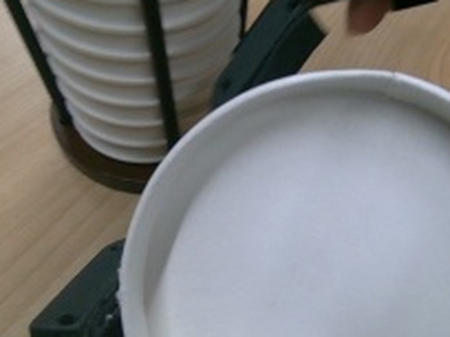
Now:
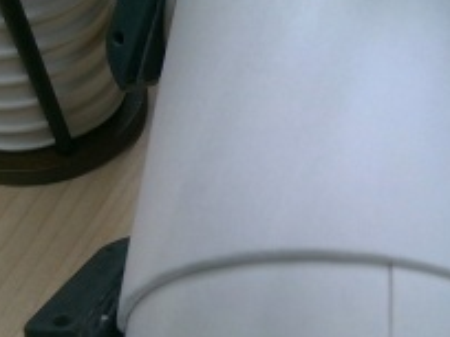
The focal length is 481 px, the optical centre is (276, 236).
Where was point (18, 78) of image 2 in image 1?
[147, 80]
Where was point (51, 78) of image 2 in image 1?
[174, 83]
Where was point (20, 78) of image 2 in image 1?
[149, 80]
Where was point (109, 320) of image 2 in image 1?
on the gripper
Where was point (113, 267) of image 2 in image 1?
on the gripper
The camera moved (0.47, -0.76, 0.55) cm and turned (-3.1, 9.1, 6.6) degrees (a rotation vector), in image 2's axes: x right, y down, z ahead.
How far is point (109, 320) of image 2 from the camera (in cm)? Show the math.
In image 1: it moves with the camera, so can't triangulate
Depth ≈ 7.7 cm
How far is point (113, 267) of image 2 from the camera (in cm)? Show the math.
In image 1: it moves with the camera, so can't triangulate
Depth ≈ 8.8 cm
